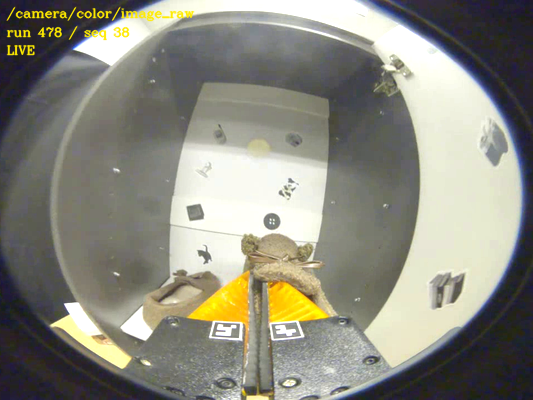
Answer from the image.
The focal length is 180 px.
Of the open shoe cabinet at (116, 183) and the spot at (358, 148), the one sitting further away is the spot at (358, 148).
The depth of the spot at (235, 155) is 39.7 cm.
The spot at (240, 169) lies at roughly 39.8 cm from the camera.
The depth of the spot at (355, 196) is 28.5 cm.
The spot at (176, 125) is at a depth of 31.8 cm.
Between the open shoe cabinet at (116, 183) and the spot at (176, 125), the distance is 20.9 cm.
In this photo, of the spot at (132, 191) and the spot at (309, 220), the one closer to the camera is the spot at (132, 191).
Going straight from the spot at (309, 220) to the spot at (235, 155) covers 24.1 cm.
